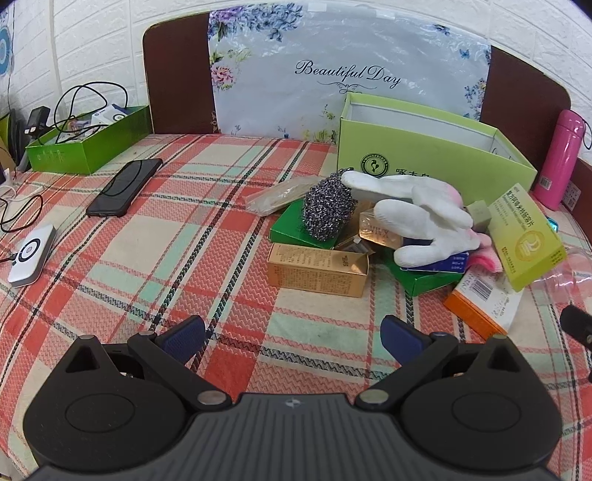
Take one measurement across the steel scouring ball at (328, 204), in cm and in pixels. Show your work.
Real span ≈ 5.5 cm
Edge pixels: (324, 179), (334, 237)
Span in the image = √((334 - 324)² + (237 - 179)²) = 59 px
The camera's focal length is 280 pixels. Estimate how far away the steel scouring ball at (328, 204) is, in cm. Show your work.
Distance = focal length × real span / span in the image = 280 × 5.5 / 59 = 26.1 cm
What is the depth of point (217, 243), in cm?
27.5
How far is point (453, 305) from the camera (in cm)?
21.0
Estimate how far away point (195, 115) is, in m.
0.49
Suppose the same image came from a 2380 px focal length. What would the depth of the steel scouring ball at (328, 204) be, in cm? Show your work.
Distance = focal length × real span / span in the image = 2380 × 5.5 / 59 = 221.9 cm
